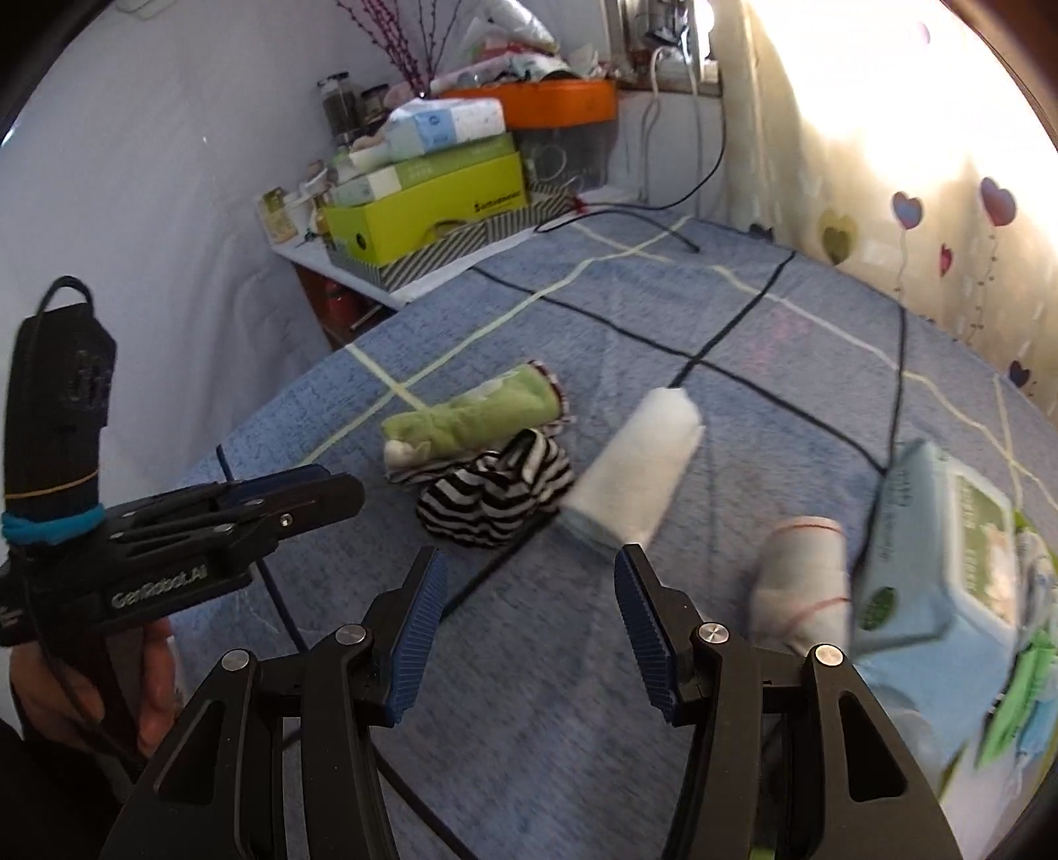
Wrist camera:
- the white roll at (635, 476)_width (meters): 0.04
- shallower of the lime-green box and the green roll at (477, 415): green roll
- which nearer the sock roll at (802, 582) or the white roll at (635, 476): sock roll
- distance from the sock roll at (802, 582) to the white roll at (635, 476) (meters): 0.10
